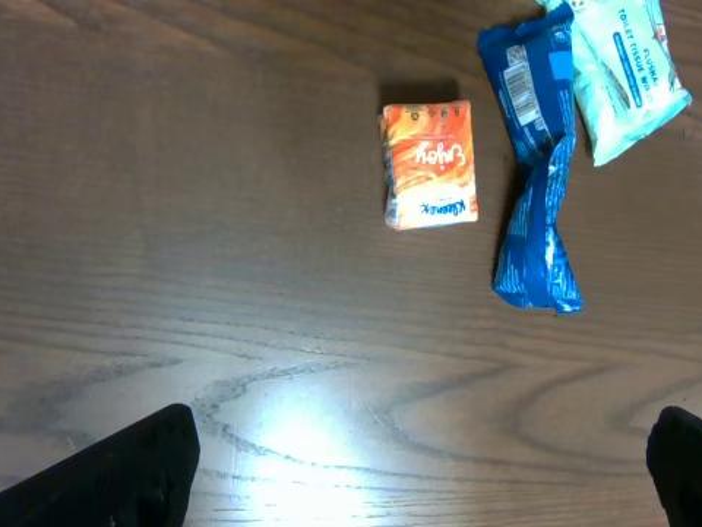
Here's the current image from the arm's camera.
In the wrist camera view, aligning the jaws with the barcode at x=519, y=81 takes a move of 2.4 inches to the right and 1.8 inches up.
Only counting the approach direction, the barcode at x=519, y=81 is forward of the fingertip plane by 9.4 inches.
